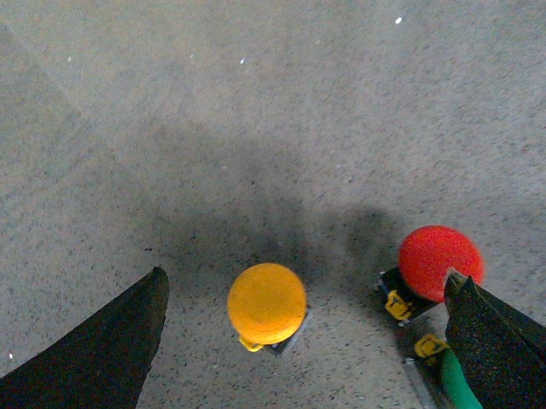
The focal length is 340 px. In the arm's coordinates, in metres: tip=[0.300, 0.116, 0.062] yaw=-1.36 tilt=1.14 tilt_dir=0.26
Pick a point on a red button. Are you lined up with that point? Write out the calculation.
Red button: pixel (439, 263)
Spot straight below the gripper: (303, 365)
Error right in the picture ≈ 0.068 m
Error up in the picture ≈ 0.034 m
Picture right, in the arm's axes = (cos(yaw), sin(yaw)) = (cos(-1.36), sin(-1.36)) = (0.209, -0.978)
Picture up, in the arm's axes = (-sin(yaw), cos(yaw)) = (0.978, 0.209)
Move = error right × picture right + error up × picture up = 0.068 × (0.209, -0.978) + 0.034 × (0.978, 0.209) = (0.047, -0.059) m
Target = tip + move = (0.300, 0.116) + (0.047, -0.059) = (0.347, 0.057) m
Length of the move = √(0.047² + (-0.059)²) = 0.075 m
Lined up (within 0.02 m)? 0.075 ≥ 0.02, so no
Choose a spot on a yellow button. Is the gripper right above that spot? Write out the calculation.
Yellow button: pixel (266, 303)
Spot straight below the gripper: (303, 365)
Error right in the picture ≈ -0.016 m
Error up in the picture ≈ 0.013 m
Picture right, in the arm's axes = (cos(yaw), sin(yaw)) = (cos(-1.36), sin(-1.36)) = (0.209, -0.978)
Picture up, in the arm's axes = (-sin(yaw), cos(yaw)) = (0.978, 0.209)
Move = error right × picture right + error up × picture up = -0.016 × (0.209, -0.978) + 0.013 × (0.978, 0.209) = (0.009, 0.018) m
Target = tip + move = (0.300, 0.116) + (0.009, 0.018) = (0.309, 0.134) m
Length of the move = √(0.009² + 0.018²) = 0.02012 m
Lined up (within 0.02 m)? 0.02012 ≥ 0.02, so no
